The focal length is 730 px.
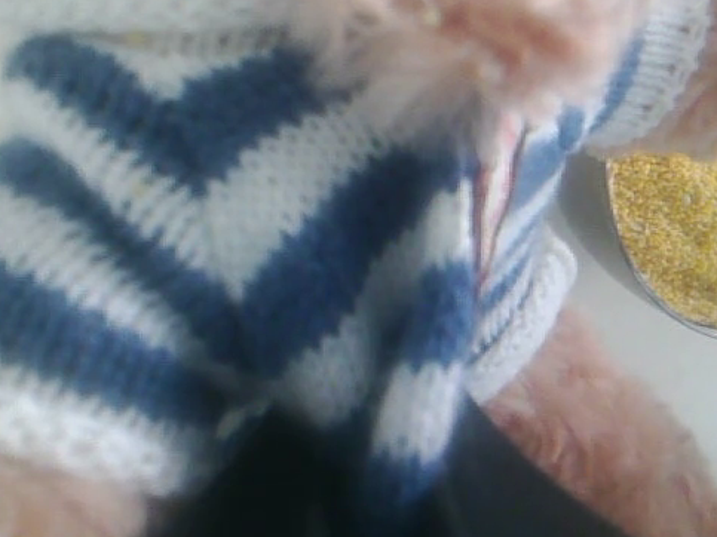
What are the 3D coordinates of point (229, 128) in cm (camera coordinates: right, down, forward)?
(-1.3, -1.4, 7.1)

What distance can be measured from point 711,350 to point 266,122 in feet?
1.020

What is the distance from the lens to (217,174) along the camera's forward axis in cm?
7.1

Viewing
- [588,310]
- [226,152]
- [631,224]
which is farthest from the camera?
[588,310]

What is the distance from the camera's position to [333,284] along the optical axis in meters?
0.073

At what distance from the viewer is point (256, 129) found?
0.071 m

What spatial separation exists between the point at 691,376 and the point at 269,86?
1.015 ft

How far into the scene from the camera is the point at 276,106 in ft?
0.234

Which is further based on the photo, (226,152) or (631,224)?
(631,224)

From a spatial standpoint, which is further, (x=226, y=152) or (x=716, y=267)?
(x=716, y=267)

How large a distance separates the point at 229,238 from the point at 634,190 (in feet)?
0.601

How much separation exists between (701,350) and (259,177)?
305 millimetres

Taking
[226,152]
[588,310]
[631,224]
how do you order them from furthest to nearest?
[588,310], [631,224], [226,152]

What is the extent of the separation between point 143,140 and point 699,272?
21.7 centimetres

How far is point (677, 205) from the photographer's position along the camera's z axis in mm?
234

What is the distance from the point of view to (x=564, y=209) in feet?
0.849

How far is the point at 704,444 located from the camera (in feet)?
1.135

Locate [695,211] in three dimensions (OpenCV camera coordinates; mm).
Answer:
(109, -19, 238)

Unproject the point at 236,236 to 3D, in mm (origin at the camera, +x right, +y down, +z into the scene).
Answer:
(-12, -3, 72)

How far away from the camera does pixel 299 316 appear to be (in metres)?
0.073

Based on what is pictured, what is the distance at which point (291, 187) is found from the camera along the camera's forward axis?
72 millimetres
